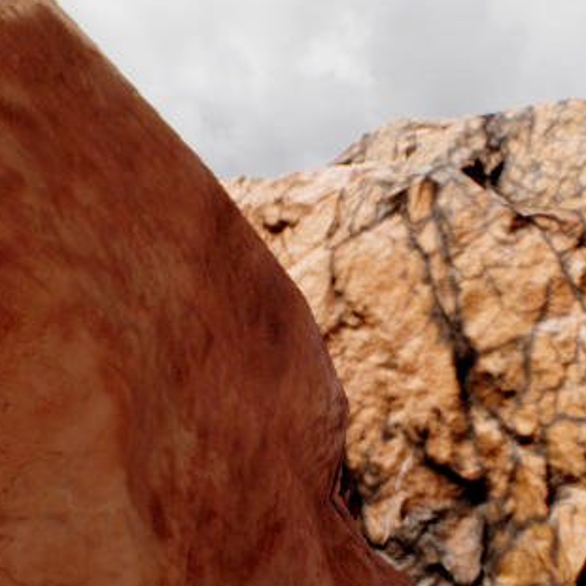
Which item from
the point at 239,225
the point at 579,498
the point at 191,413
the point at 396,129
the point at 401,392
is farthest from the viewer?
the point at 396,129

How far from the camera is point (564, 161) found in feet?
69.7

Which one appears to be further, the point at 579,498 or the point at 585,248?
the point at 585,248

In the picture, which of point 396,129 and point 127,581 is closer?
point 127,581

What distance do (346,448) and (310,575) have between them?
62.6 feet

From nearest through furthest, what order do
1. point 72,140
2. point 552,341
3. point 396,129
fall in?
point 72,140
point 552,341
point 396,129

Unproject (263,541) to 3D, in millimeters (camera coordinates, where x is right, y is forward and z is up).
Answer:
(-142, 2800, -1201)

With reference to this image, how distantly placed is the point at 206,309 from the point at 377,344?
762 inches

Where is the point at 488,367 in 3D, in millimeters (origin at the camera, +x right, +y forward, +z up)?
(6512, 19336, -2474)

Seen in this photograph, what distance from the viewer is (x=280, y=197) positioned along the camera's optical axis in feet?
88.0

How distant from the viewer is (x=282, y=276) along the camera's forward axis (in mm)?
3541

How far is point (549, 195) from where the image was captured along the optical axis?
21.1 meters

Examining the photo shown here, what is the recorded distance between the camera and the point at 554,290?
62.0 ft

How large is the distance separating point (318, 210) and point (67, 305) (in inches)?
943

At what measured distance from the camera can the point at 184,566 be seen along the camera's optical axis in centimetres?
205

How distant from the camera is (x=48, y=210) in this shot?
189cm

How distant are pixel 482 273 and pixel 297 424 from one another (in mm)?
17709

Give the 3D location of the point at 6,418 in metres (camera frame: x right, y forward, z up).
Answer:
(-0.68, 1.51, -0.31)

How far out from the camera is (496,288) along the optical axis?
19.7 metres

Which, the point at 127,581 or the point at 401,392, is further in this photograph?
the point at 401,392

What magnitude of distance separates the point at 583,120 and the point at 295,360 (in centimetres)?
2180

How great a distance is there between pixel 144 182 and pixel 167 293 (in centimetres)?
53

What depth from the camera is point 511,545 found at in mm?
18192
